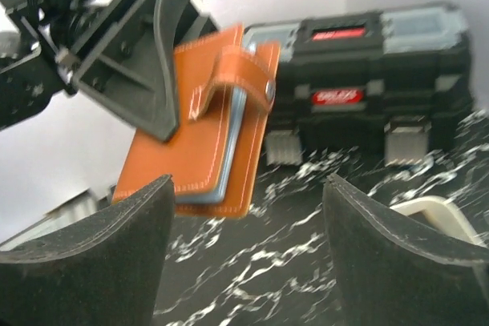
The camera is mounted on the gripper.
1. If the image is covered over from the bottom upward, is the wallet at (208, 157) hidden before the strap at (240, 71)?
Yes
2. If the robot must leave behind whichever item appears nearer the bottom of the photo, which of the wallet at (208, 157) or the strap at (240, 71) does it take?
The strap
